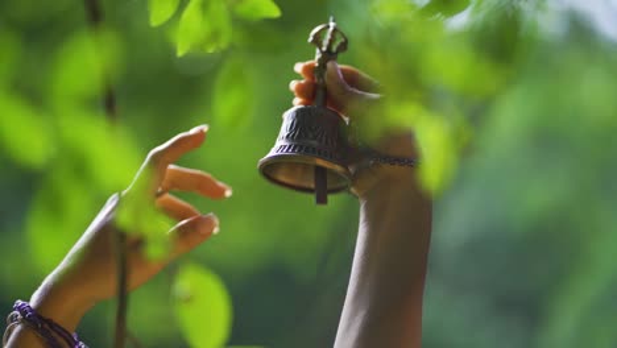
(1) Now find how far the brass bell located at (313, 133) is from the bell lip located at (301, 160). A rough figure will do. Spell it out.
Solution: Three centimetres.
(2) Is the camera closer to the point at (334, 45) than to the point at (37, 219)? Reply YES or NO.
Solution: NO.
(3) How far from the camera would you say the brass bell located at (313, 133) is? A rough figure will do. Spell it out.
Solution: One hundred fifty-seven centimetres.
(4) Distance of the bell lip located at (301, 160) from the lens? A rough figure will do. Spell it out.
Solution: One hundred fifty-eight centimetres.
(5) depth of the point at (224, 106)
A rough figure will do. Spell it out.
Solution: One hundred eight centimetres.
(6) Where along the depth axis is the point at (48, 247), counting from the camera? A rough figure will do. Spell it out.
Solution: Ninety-six centimetres.
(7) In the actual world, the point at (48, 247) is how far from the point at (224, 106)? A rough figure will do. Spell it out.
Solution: Seventeen centimetres.
